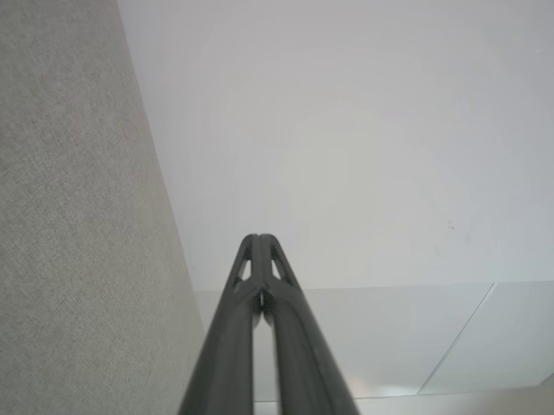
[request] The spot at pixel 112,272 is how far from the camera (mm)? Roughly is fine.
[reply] 248
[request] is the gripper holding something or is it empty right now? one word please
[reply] empty
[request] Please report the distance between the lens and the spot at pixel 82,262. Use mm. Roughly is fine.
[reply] 208
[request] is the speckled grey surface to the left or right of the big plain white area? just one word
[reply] left
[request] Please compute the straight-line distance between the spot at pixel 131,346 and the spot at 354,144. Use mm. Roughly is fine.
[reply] 477
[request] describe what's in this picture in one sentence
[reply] a dark grey gripper with its fingertips together points up from the bottom of the frame, with a speckled grey surface on the left and smooth white and pale panels behind it.
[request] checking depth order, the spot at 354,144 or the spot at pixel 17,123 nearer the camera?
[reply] spot at pixel 17,123
